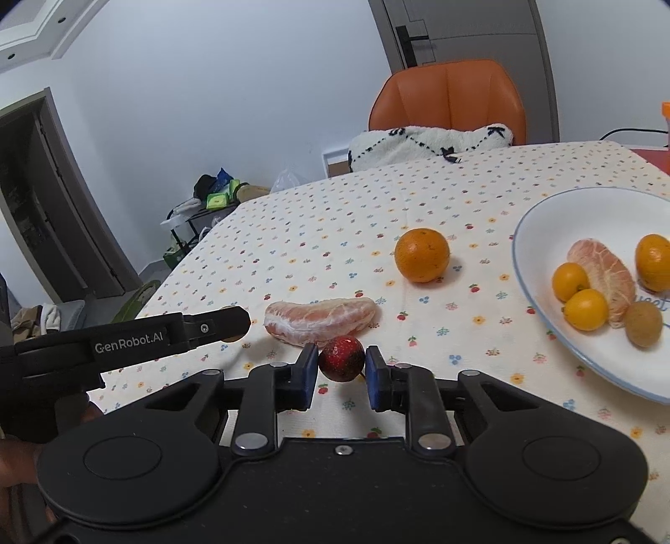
estimated depth of the spot at pixel (517, 356) - 155 mm.
estimated depth of the spot at pixel (535, 348) - 153 mm.
estimated depth of the spot at pixel (263, 401) - 73 mm.
estimated depth of the spot at pixel (269, 388) - 80 mm.
estimated depth of the spot at pixel (332, 38) - 1266 mm.
estimated depth of the spot at pixel (226, 170) - 1810 mm.
the spot at pixel (160, 184) camera range - 1926 mm.
